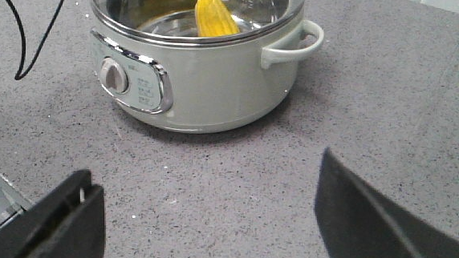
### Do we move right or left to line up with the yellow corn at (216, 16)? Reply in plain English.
To bring the tool in line with the yellow corn at (216, 16), nudge it right.

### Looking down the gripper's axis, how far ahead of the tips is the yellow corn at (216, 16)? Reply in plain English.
Along the tool axis, the yellow corn at (216, 16) sits beyond the tool tip by 0.372 metres.

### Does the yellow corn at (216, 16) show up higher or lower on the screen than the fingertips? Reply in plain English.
In the image, the yellow corn at (216, 16) appears higher than the fingertips.

